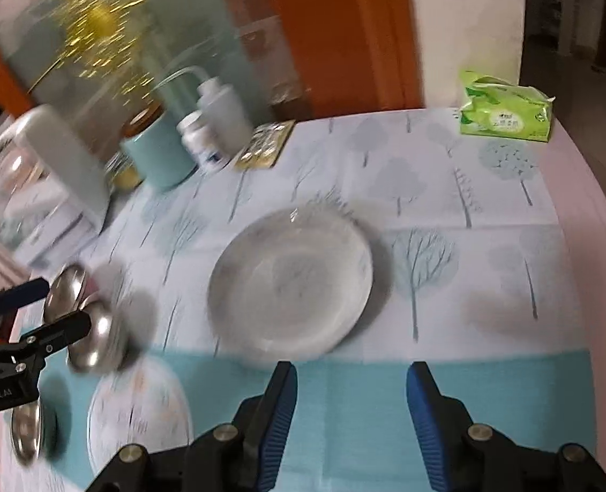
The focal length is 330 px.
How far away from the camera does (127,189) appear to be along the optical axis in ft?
1.955

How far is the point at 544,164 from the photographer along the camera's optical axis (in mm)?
330

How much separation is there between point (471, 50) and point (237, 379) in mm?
521

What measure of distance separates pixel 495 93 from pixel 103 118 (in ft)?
2.522

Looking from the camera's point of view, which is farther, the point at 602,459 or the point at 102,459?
the point at 102,459

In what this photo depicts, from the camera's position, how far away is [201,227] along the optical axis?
0.451 m

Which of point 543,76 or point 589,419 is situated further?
point 543,76

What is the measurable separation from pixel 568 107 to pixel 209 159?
202.5 cm

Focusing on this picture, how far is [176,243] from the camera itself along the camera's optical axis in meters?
0.451

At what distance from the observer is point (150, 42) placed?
44.7 centimetres

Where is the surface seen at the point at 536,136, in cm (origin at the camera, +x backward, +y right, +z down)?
(-34.7, 30.9, -16.2)

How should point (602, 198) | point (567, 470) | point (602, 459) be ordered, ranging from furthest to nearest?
point (602, 198)
point (602, 459)
point (567, 470)

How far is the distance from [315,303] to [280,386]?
0.228 meters

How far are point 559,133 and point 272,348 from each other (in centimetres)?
48.7

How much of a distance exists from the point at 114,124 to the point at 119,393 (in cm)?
58.1

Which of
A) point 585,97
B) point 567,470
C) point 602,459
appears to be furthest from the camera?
point 585,97

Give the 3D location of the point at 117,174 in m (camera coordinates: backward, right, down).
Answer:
(-0.574, -0.376, -0.152)

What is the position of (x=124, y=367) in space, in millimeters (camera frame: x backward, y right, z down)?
(-363, -240, 148)

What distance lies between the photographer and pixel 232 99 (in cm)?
48.1

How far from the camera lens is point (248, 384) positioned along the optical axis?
299 millimetres

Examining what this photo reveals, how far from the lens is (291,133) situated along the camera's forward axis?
51.1 cm

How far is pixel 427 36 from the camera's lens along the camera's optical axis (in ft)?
1.206
